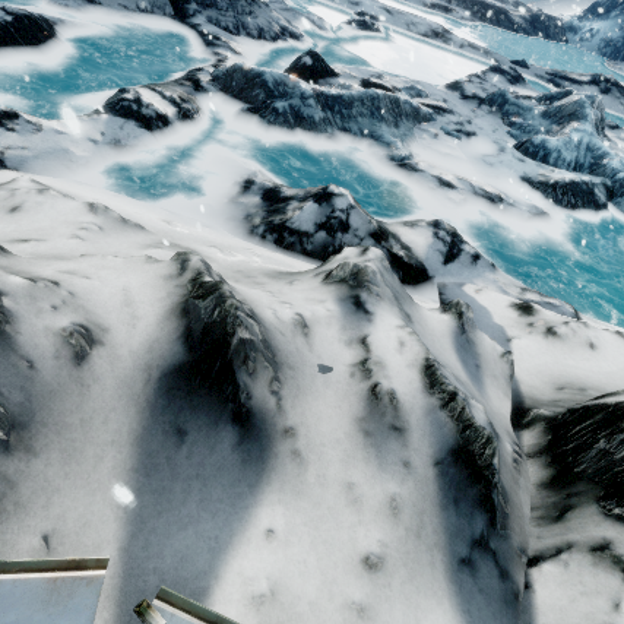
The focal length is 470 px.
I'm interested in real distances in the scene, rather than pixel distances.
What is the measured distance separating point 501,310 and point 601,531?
2668 mm

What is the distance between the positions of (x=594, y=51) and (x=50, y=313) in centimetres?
3933

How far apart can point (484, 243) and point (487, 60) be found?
44.4 feet

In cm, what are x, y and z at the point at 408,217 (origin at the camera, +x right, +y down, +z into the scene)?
(139, -136, 642)

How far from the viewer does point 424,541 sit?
2.25 m

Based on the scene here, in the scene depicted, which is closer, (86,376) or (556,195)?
(86,376)

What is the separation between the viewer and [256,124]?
7.15m

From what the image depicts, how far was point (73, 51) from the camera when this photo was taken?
25.4 feet

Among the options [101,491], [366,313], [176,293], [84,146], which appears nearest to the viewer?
[101,491]

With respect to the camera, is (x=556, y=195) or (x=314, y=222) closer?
(x=314, y=222)

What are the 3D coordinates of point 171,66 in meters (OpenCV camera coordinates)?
(-2.46, -4.44, 8.60)

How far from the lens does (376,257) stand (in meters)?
3.60

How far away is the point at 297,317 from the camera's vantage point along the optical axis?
9.64 ft

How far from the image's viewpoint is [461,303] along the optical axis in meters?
3.66

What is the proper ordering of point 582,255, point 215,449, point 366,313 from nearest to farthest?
1. point 215,449
2. point 366,313
3. point 582,255

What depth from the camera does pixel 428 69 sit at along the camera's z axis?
1406 centimetres

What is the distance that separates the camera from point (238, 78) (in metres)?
7.60

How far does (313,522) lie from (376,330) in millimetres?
1234

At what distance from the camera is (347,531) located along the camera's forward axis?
222 centimetres

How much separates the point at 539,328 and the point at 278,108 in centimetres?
518

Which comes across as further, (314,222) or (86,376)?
(314,222)

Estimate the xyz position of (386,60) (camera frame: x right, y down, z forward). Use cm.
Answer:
(228, -754, 1341)

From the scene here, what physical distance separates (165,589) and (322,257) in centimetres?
360
